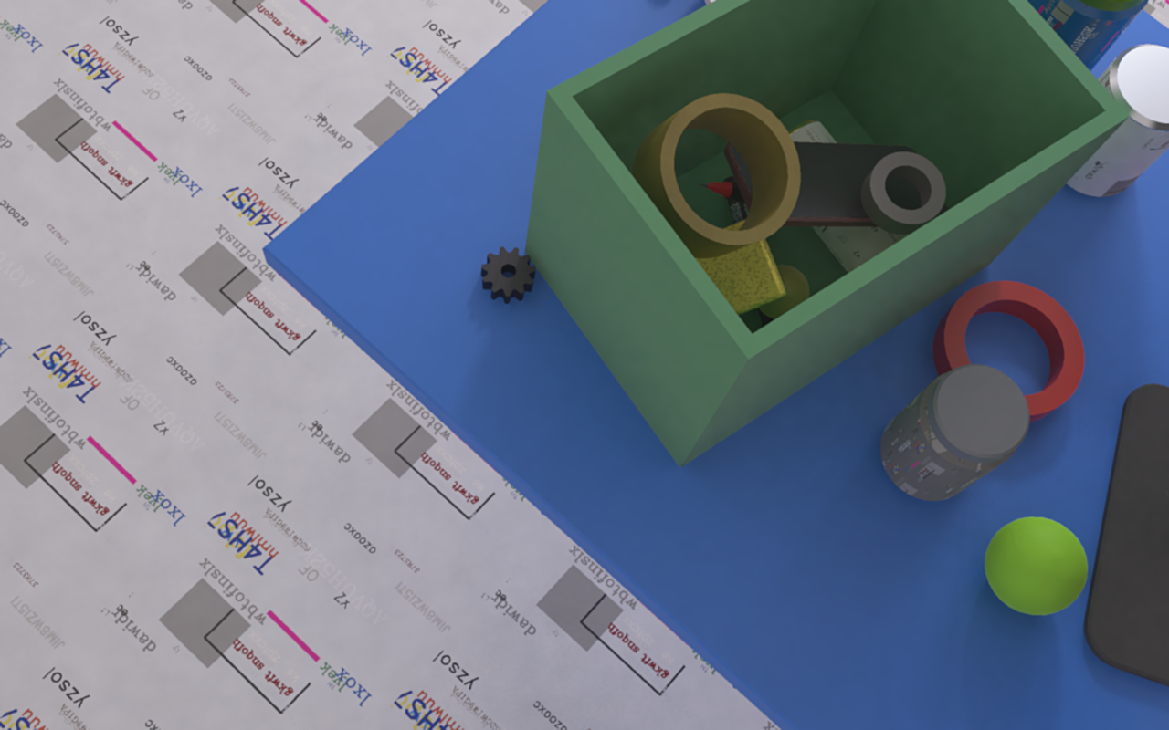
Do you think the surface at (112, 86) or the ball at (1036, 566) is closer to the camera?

ball at (1036, 566)

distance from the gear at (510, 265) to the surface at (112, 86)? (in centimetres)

97.4

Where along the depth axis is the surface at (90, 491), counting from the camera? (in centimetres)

149.3

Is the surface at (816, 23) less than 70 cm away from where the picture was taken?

no

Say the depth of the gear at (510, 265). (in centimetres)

94.1

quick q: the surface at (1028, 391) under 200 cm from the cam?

yes

